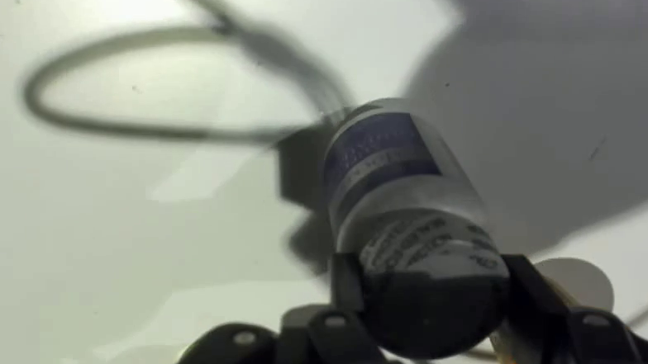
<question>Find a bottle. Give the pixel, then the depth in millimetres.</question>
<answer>[402, 197], 160 millimetres</answer>
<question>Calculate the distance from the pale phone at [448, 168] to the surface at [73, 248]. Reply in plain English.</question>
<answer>I can't find the pale phone in this picture.</answer>
